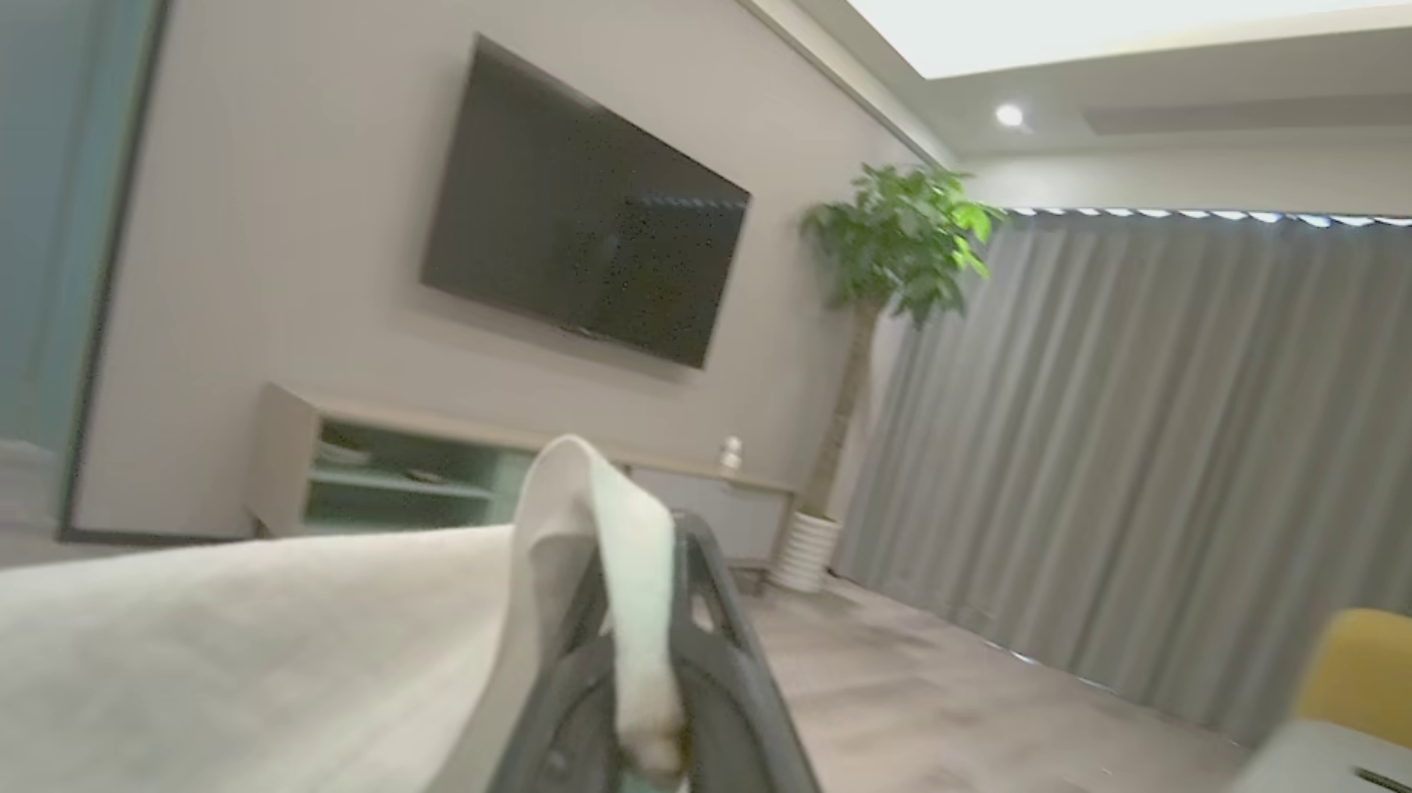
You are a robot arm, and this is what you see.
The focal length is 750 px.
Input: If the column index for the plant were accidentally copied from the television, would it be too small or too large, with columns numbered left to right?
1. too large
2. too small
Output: 2. too small
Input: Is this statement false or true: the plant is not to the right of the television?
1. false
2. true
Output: 1. false
